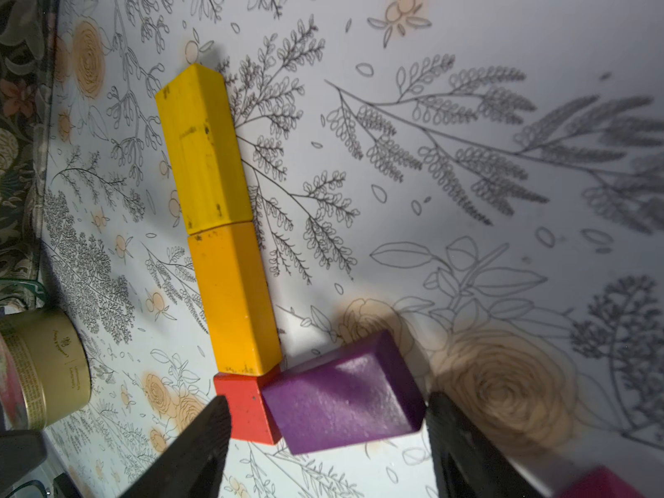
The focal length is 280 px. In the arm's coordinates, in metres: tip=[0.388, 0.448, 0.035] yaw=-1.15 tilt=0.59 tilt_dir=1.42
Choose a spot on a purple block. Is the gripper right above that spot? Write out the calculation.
Purple block: at (345, 392)
Spot straight below the gripper: (334, 401)
Error right in the picture ≈ 0.005 m
Error up in the picture ≈ 0.006 m
Picture right, in the arm's axes = (cos(yaw), sin(yaw)) = (cos(-1.15), sin(-1.15)) = (0.408, -0.913)
Picture up, in the arm's axes = (-sin(yaw), cos(yaw)) = (0.913, 0.408)
Move = error right × picture right + error up × picture up = 0.005 × (0.408, -0.913) + 0.006 × (0.913, 0.408) = (0.008, -0.002) m
Goal = tip + move = (0.388, 0.448) + (0.008, -0.002) = (0.396, 0.446) m
Length of the move = √(0.008² + (-0.002)²) = 0.008 m
Lined up (within 0.02 m)? 0.008 < 0.02, so yes
